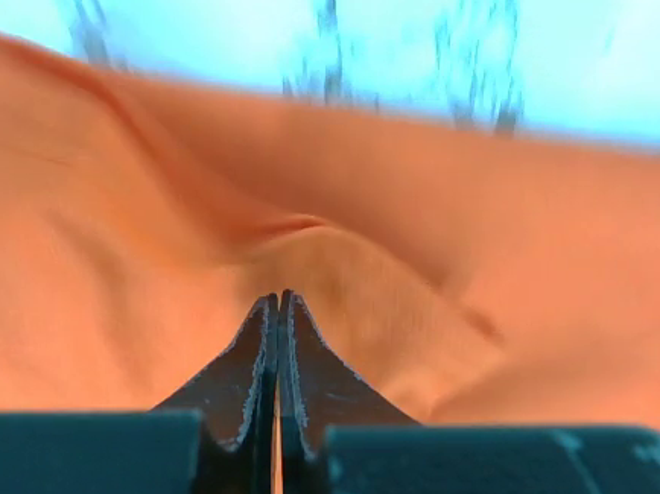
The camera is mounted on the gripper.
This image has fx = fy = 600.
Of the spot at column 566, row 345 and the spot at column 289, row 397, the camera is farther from the spot at column 566, row 345.
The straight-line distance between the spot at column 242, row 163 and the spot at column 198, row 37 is 0.034m.
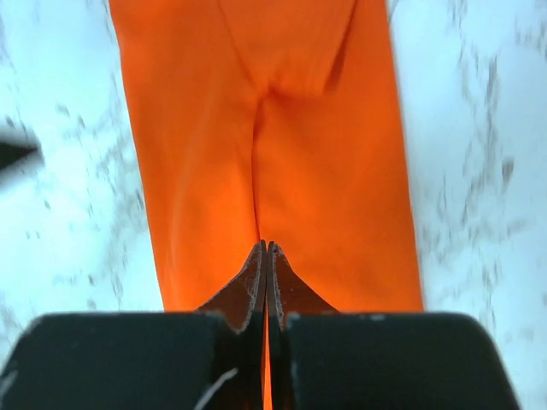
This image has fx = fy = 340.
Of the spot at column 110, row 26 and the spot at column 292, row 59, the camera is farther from the spot at column 110, row 26.
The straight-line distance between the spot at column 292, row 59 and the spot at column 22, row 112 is 0.256m.
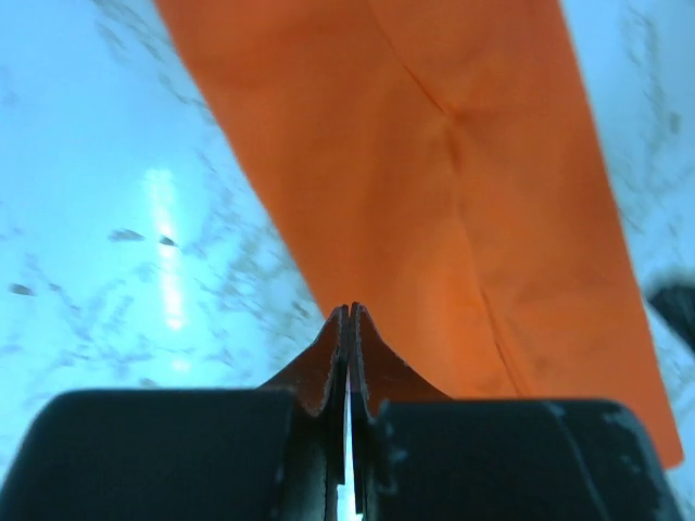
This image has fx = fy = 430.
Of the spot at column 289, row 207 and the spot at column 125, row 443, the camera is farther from the spot at column 289, row 207.
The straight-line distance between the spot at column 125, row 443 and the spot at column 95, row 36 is 0.235m.
